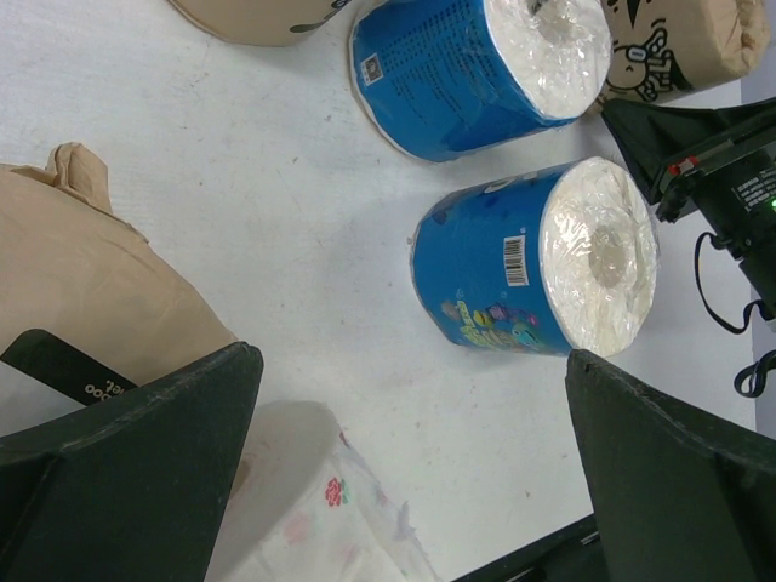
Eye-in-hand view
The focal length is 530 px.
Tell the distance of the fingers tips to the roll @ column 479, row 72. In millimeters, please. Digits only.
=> 160
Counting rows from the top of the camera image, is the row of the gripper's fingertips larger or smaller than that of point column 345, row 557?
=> smaller
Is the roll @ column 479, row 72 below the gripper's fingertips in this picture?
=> no
